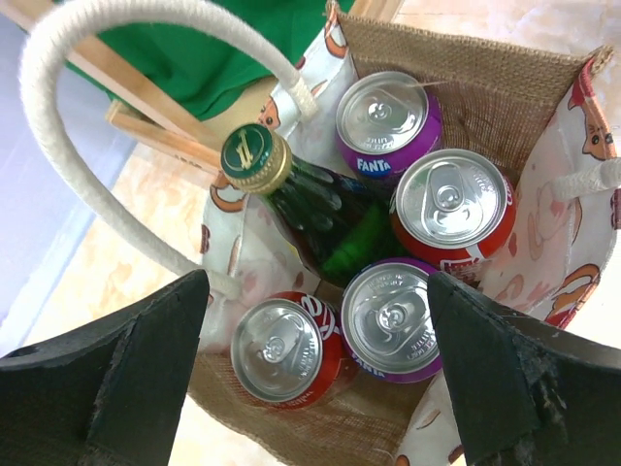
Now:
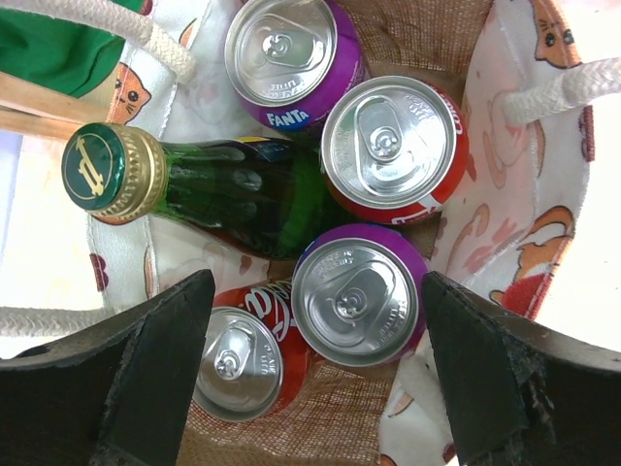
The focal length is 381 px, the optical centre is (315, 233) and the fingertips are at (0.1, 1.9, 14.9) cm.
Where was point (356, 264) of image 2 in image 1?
[403, 287]
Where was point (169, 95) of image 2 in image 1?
[290, 128]
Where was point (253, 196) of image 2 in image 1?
[332, 214]
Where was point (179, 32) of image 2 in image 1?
[312, 86]
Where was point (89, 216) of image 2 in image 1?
[209, 197]
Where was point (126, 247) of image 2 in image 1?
[225, 229]
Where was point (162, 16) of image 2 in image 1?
[307, 72]
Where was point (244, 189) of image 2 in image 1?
[327, 205]
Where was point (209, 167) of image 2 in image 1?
[309, 179]
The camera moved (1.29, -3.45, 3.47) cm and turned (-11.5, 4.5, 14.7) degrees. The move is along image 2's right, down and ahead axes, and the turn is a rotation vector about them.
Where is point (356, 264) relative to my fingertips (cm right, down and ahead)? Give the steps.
Match in image 1: (403, 287)
Lens distortion: small
Without the rotation = (403, 287) rotated by (11.5, -4.5, -14.7) degrees = (373, 191)
Disparity in y = 191 − 264 = -73 px
Pixels from centre = 191 − 233 = -42 px
Depth = (focal length × move down − pixels from centre × move ahead) / disparity = (381 × (-3.45) − (-42) × 3.47) / (-73) = (-1314.45 − (-145.74)) / (-73) = -1168.71 / (-73) = 16.0 cm
Right of the camera = (x − centre x) × depth / focal length = (356 − 315) × 16.0 / 381 = 1.7 cm
Down from the camera = (y − centre y) × depth / focal length = (264 − 233) × 16.0 / 381 = 1.3 cm
Offset = (right, down, depth) − fingertips = (1.7, 1.3, 16.0) − (0.1, 1.9, 14.9) = (1.6, -0.6, 1.1) cm
Between the fingers? maybe
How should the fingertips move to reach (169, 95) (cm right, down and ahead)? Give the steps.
Match in image 1: (290, 128)
Lens distortion: small
Without the rotation = (290, 128) rotated by (11.5, -4.5, -14.7) degrees = (218, 54)
Disparity in x = 218 − 169 = 49 px
Pixels from centre = 218 − 315 = -97 px
Depth = (focal length × move right − pixels from centre × move ahead) / disparity = (381 × 1.29 − (-97) × 3.47) / 49 = (491.49 − (-336.59)) / 49 = 828.08 / 49 = 16.9 cm
Right of the camera = (x − centre x) × depth / focal length = (169 − 315) × 16.9 / 381 = -6.5 cm
Down from the camera = (y − centre y) × depth / focal length = (95 − 233) × 16.9 / 381 = -6.1 cm
Offset = (right, down, depth) − fingertips = (-6.5, -6.1, 16.9) − (0.1, 1.9, 14.9) = (-6.6, -8.0, 2.0) cm
Between the fingers? no
